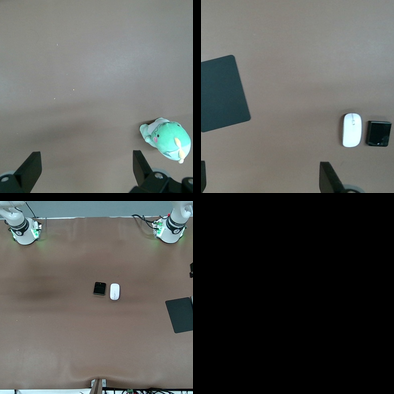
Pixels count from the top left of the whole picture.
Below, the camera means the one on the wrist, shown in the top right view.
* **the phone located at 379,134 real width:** 7.5 cm
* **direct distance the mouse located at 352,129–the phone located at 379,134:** 9.8 cm
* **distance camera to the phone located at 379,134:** 63.0 cm
